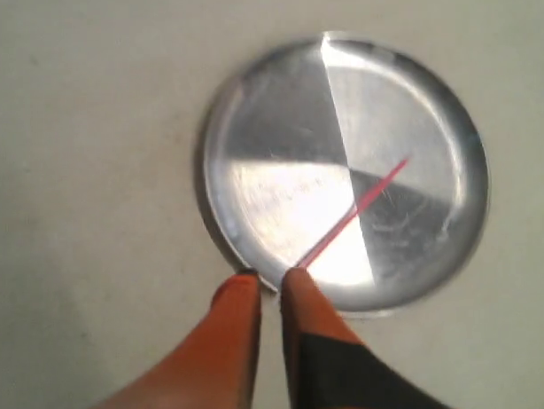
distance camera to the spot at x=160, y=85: 37 cm
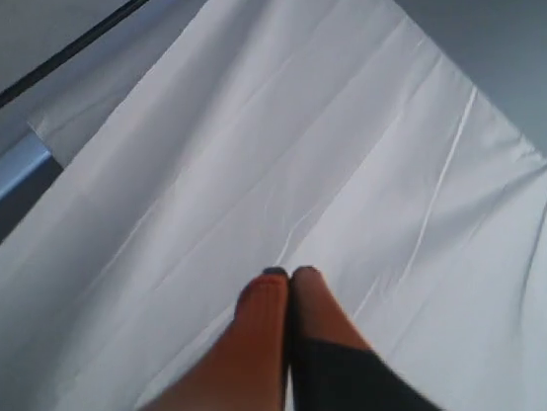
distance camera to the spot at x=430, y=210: 75 cm
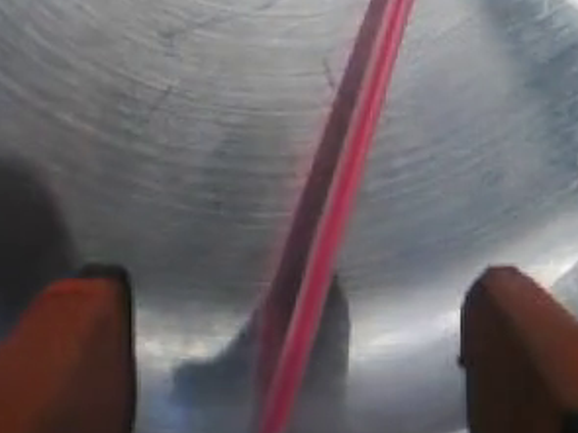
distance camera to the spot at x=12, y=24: 16 cm
